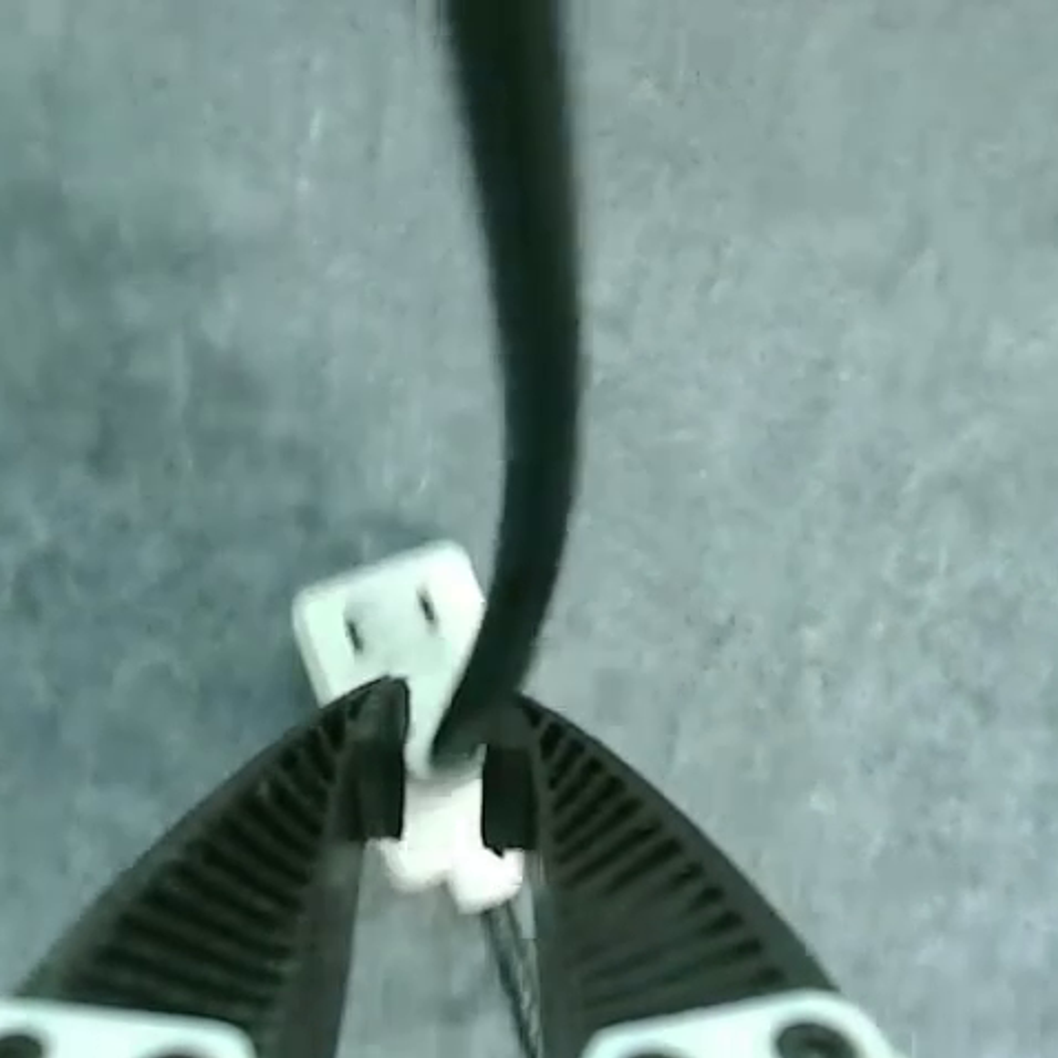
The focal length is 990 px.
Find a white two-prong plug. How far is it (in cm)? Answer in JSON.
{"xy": [392, 627], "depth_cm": 14.8}
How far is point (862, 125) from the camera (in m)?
0.176
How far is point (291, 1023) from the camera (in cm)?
7.9
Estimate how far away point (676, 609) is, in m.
0.161
